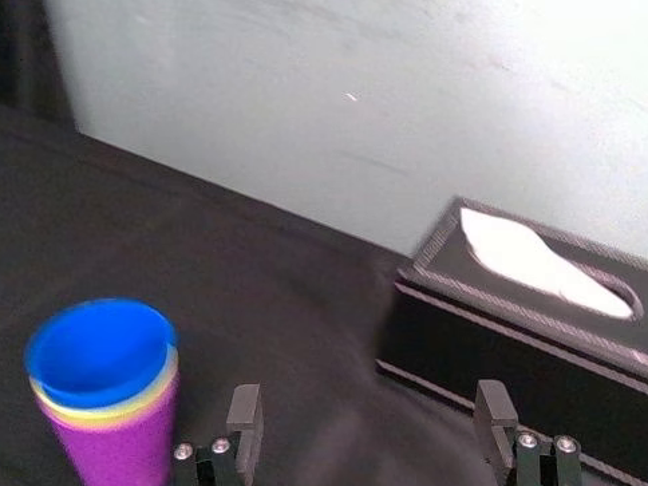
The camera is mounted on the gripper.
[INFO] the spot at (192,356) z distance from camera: 38.9 cm
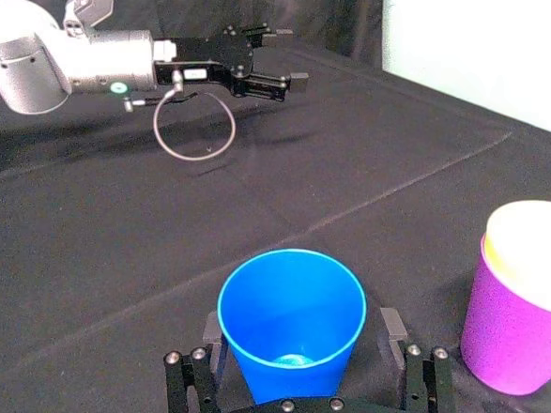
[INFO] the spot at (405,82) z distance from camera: 58.6 cm
